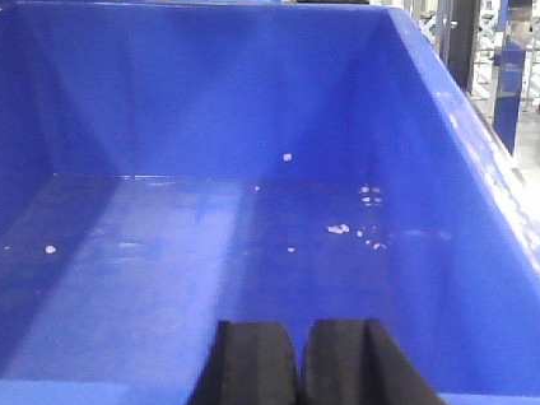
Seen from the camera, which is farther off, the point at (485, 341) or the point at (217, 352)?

the point at (485, 341)

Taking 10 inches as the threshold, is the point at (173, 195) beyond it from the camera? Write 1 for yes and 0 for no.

1

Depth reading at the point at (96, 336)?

16.5 inches

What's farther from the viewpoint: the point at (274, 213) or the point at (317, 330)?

the point at (274, 213)

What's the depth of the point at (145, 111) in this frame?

23.4 inches

